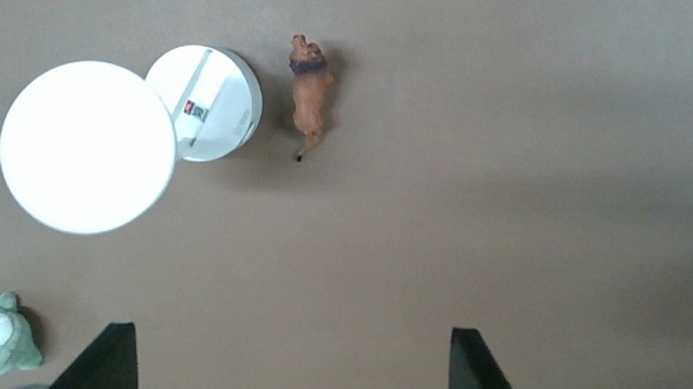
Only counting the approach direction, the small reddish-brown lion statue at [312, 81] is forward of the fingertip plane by 33 cm.
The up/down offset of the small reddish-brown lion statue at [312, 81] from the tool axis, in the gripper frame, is 10 cm up.
